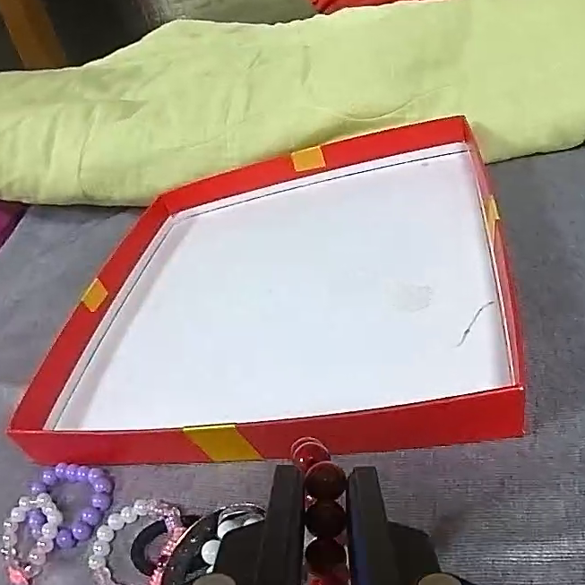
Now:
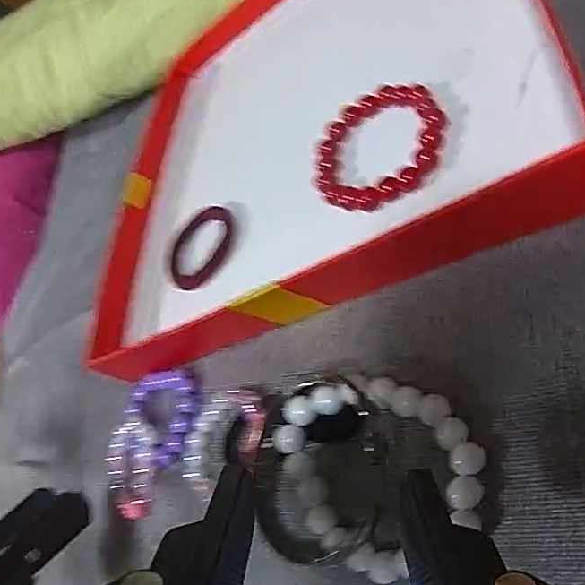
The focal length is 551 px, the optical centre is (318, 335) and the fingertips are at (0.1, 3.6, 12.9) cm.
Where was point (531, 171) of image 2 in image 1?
[459, 399]
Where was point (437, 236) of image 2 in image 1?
[371, 429]
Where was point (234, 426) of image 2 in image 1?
[146, 532]
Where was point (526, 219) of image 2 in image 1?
[445, 433]
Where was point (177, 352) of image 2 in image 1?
[102, 452]
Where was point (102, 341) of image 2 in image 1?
[25, 416]
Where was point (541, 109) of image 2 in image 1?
[476, 354]
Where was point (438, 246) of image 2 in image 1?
[370, 437]
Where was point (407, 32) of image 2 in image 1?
[380, 254]
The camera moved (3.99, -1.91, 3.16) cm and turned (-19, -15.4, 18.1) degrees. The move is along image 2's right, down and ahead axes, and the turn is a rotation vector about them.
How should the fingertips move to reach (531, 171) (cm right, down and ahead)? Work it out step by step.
Same point in image 1: (459, 399)
Lens distortion: too large to triangulate
Estimated depth ≈ 13.5 cm
Right of the camera ≈ 5.7 cm
Down from the camera ≈ -4.4 cm
Offset = (right, down, depth) - fingertips = (5.7, -4.4, 13.5) - (0.1, 3.6, 12.9) = (5.6, -8.0, 0.6) cm
Between the fingers? no
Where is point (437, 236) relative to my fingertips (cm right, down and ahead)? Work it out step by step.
Same point in image 1: (371, 429)
Lens distortion: small
Corrected for the turn = (371, 429) rotated by (19, 15.4, -18.1) degrees = (527, 199)
Shift in x = 527 - 437 = 90 px
Pixels from centre = 527 - 318 = 209 px
Depth = (focal length × move right - pixels from centre × move ahead) / shift = (551 × 3.99 - 209 × 3.16) / 90 = (2198.49 - 660.44) / 90 = 1538.05 / 90 = 17.1 cm
Right of the camera ≈ 3.8 cm
Down from the camera ≈ -3.2 cm
Offset = (right, down, depth) - fingertips = (3.8, -3.2, 17.1) - (0.1, 3.6, 12.9) = (3.7, -6.8, 4.2) cm
Between the fingers? no
